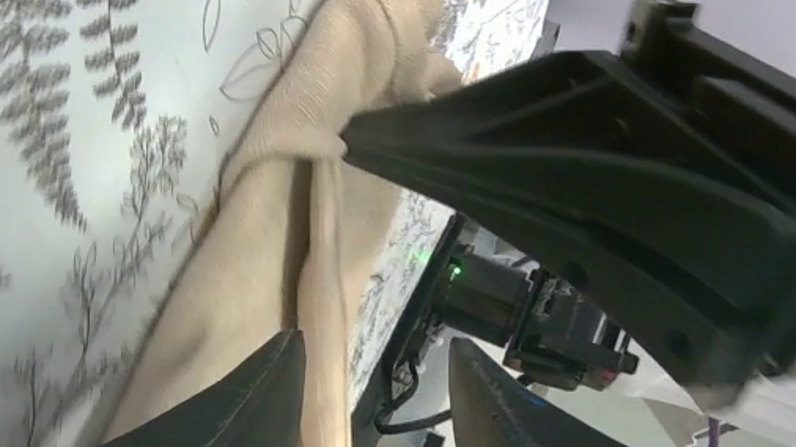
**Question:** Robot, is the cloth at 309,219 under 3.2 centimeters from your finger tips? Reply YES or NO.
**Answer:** NO

